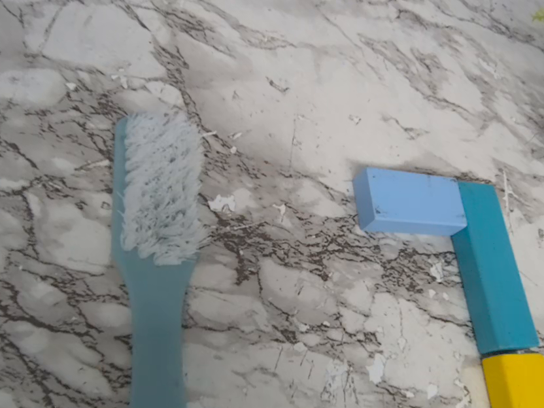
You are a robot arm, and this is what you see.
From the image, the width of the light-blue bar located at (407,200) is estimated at 3 centimeters.
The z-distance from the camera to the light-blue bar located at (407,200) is 23 centimeters.
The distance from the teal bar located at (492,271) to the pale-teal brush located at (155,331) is 17 centimeters.
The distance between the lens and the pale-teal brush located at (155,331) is 17 centimeters.
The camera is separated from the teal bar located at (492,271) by 24 centimeters.
